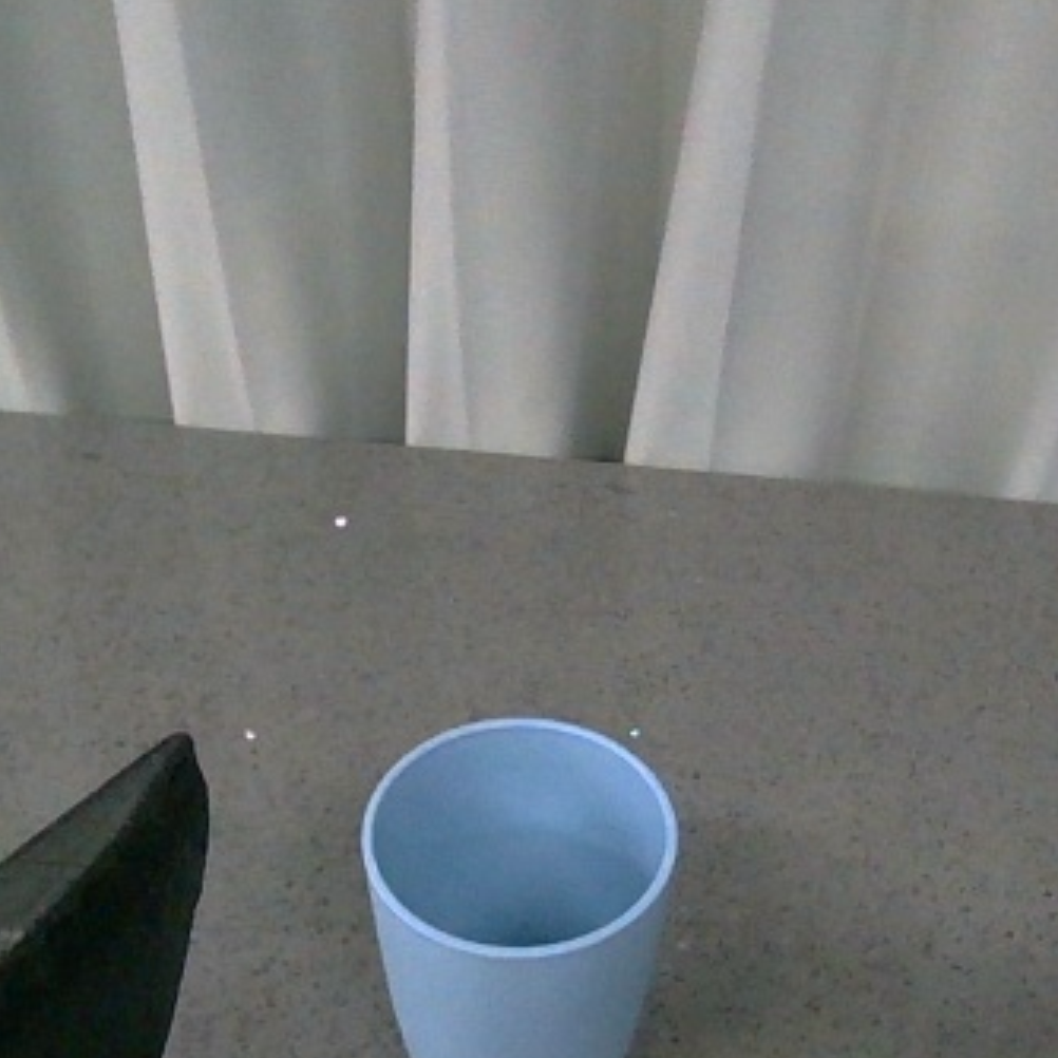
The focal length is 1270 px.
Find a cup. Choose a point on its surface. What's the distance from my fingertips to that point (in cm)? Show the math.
Where the fingertips would meet: at (713, 785), depth ≈ 10.2 cm
Cup: at (517, 841), depth ≈ 36.8 cm
Ahead = object depth − fingertip depth = 36.8 − 10.2 = 26.6 cm
Right of the fingertips ≈ -3.4 cm
Down from the fingertips ≈ 7.2 cm
Total distance = √(ahead² + right² + down²) = √(26.6² + (-3.4)² + 7.2²) = 27.8 cm
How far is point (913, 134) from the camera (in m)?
0.577
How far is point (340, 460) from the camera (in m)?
0.677
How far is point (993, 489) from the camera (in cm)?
67.6
